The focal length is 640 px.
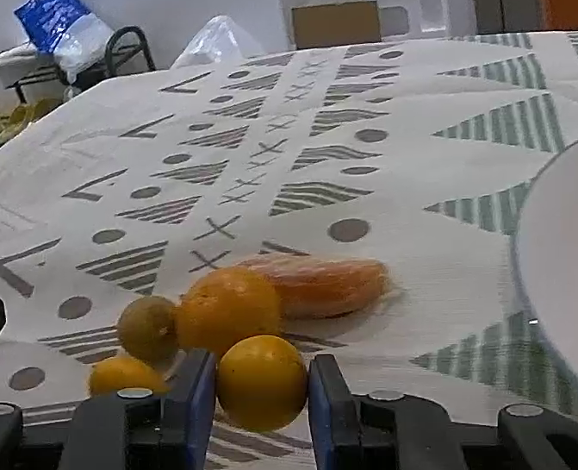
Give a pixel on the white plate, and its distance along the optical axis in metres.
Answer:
(576, 195), 0.231 metres

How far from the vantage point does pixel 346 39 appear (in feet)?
5.583

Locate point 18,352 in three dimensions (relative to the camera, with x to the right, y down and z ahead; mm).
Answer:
(-125, 55, 276)

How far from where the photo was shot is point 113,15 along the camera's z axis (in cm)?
192.9

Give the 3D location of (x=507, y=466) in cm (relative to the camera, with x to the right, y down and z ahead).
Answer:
(3.1, 3.3, 8.4)

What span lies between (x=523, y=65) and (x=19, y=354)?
35.3 centimetres

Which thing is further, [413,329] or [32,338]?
[32,338]

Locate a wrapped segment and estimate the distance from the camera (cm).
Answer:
(318,285), 24.7 cm

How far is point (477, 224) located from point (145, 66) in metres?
1.859

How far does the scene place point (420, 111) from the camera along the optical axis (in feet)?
1.254

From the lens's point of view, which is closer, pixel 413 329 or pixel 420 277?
pixel 413 329

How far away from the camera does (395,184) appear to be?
31.2cm

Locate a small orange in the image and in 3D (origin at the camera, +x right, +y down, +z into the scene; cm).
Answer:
[262, 382], at (-0.5, 2.9, 12.4)

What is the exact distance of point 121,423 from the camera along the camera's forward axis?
0.282ft

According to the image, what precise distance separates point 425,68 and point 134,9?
1.673 meters

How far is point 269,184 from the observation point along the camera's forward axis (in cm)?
33.8

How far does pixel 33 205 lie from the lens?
0.401 m

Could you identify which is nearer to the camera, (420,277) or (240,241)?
(420,277)

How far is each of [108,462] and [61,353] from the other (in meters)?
0.212

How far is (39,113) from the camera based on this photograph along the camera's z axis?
205.1 centimetres

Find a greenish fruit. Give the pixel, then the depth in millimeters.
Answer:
(147, 329), 246 millimeters
